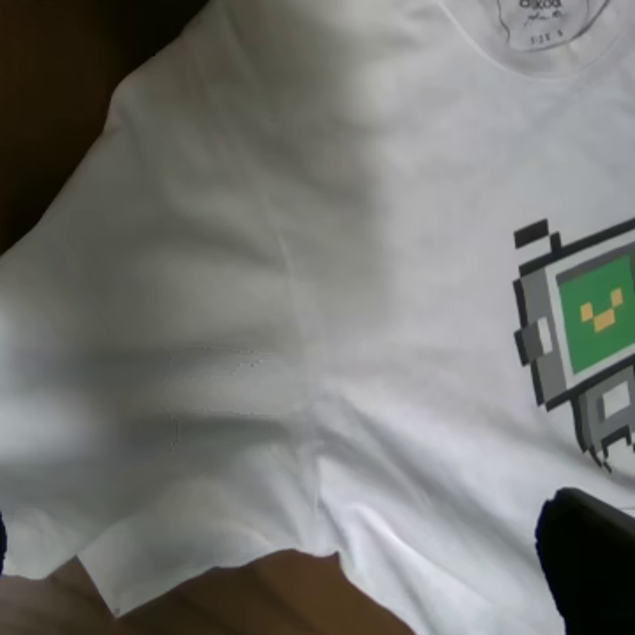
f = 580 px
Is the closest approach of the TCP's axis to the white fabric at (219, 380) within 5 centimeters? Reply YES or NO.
NO
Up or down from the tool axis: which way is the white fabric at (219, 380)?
down
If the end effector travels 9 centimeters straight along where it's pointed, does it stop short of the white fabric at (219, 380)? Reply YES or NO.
YES
